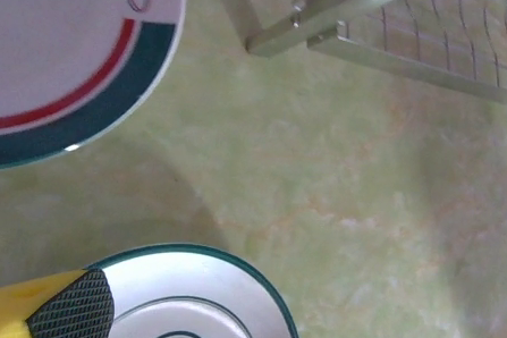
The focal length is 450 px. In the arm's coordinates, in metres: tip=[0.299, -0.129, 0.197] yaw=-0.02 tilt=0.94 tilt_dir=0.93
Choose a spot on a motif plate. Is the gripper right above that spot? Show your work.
Motif plate: at (184, 332)
Going straight down, the gripper lands at: (111, 236)
Offset right in the picture ≈ 0.043 m
Offset up in the picture ≈ -0.053 m
Picture right, in the arm's axes = (cos(yaw), sin(yaw)) = (cos(-0.02), sin(-0.02)) = (1.000, -0.020)
Picture up, in the arm's axes = (-sin(yaw), cos(yaw)) = (0.020, 1.000)
Move = offset right * picture right + offset up * picture up = 0.043 * (1.000, -0.020) + (-0.053) * (0.020, 1.000) = (0.042, -0.054) m
Goal = tip + move = (0.299, -0.129) + (0.042, -0.054) = (0.341, -0.183) m
Length of the move = sqrt(0.042^2 + (-0.054)^2) = 0.068 m
Lined up (within 0.02 m)? 0.068 >= 0.02, so no
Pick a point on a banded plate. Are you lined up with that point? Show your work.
Banded plate: at (47, 15)
Going straight down, the gripper lands at: (111, 236)
Offset right in the picture ≈ -0.044 m
Offset up in the picture ≈ 0.109 m
Picture right, in the arm's axes = (cos(yaw), sin(yaw)) = (cos(-0.02), sin(-0.02)) = (1.000, -0.020)
Picture up, in the arm's axes = (-sin(yaw), cos(yaw)) = (0.020, 1.000)
Move = offset right * picture right + offset up * picture up = -0.044 * (1.000, -0.020) + 0.109 * (0.020, 1.000) = (-0.042, 0.110) m
Goal = tip + move = (0.299, -0.129) + (-0.042, 0.110) = (0.257, -0.019) m
Length of the move = sqrt((-0.042)^2 + 0.110^2) = 0.118 m
Lined up (within 0.02 m)? 0.118 >= 0.02, so no
